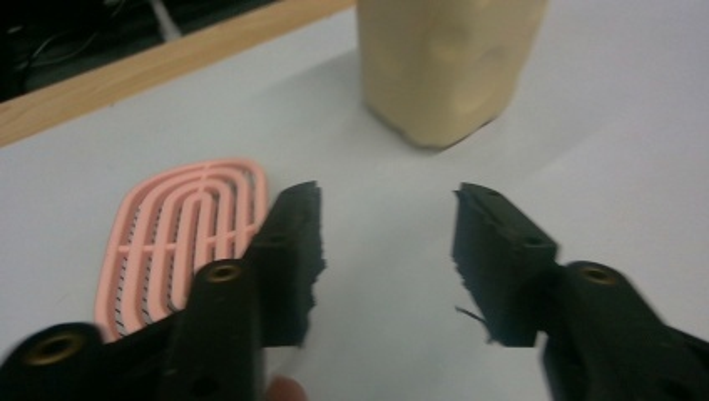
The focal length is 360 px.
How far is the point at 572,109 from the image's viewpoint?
0.25 metres

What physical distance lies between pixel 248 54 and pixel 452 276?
0.25 meters

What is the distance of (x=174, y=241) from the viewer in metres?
0.17

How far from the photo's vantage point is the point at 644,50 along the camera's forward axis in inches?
11.23

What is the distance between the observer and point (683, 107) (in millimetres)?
247

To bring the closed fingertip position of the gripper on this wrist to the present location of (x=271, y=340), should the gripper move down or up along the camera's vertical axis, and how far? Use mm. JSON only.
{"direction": "down", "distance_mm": 24}

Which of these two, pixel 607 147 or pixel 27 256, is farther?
pixel 607 147

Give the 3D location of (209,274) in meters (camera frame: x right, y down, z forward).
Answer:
(-0.028, 0.014, 0.070)

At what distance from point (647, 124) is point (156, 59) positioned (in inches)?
15.98

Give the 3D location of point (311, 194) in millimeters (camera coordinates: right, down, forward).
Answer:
(-12, -2, 99)

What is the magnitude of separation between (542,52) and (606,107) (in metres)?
0.07

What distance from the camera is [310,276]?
0.09m

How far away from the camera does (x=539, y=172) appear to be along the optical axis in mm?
221

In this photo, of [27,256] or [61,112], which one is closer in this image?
[27,256]

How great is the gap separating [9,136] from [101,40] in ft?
4.95

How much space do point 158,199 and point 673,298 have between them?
25.7 cm

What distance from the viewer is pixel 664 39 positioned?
0.29 metres

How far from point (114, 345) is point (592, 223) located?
0.22m

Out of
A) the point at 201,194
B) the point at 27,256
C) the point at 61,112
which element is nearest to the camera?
the point at 201,194

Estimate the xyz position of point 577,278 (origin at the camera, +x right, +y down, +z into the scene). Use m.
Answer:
(0.041, 0.014, 0.067)

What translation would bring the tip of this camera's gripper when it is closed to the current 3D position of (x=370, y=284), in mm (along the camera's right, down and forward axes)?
(-2, 35, 72)

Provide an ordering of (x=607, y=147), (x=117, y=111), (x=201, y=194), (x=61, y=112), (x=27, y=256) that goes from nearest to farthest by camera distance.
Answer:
(x=201, y=194)
(x=27, y=256)
(x=607, y=147)
(x=117, y=111)
(x=61, y=112)

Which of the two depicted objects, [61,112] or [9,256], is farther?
[61,112]

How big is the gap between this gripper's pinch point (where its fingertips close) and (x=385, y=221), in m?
0.09

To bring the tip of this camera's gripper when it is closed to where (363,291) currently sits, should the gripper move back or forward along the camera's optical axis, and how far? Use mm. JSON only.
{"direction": "forward", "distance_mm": 69}

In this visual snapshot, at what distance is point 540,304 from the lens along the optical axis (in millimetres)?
76

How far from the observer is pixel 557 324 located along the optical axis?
0.07m
